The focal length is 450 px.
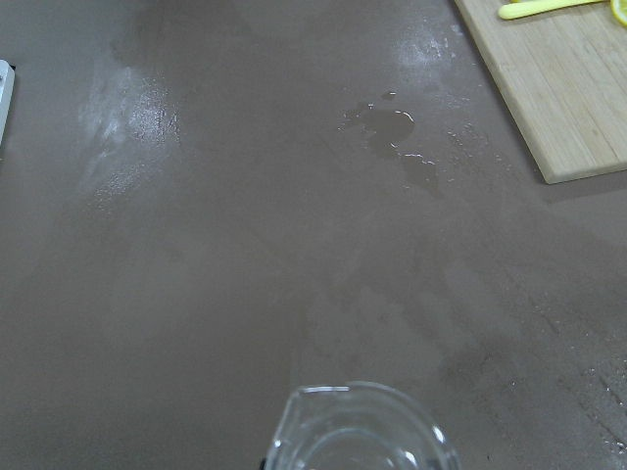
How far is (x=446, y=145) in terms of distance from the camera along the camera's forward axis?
46.9 centimetres

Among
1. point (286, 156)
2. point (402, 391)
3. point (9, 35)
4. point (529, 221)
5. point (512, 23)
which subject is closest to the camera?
point (402, 391)

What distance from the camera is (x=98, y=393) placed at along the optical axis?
0.38 meters

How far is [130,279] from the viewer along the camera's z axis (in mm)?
429

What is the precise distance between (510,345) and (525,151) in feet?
0.66

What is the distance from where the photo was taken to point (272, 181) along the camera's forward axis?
1.536 feet

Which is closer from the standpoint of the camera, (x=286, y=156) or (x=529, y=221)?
(x=529, y=221)

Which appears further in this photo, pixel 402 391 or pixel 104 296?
pixel 104 296

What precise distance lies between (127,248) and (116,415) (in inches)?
6.14

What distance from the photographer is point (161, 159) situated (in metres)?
0.50

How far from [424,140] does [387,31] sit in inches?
6.89

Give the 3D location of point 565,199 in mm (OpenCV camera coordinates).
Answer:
(237, -32, 427)

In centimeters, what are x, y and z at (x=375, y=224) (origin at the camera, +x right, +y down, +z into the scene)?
(5.8, -0.9, 43.3)

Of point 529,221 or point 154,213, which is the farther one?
point 154,213

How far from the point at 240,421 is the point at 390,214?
227 millimetres

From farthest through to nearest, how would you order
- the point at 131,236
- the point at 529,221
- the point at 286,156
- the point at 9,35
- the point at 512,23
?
1. the point at 9,35
2. the point at 512,23
3. the point at 286,156
4. the point at 131,236
5. the point at 529,221

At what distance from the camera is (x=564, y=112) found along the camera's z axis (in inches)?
17.88

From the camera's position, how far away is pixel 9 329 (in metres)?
0.42

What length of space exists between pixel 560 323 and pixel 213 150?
1.232 feet

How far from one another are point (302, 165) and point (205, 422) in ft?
0.85

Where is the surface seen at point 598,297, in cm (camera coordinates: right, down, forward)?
(23.9, 5.4, 38.1)

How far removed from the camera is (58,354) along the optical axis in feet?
1.31

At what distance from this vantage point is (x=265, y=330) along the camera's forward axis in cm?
39.3
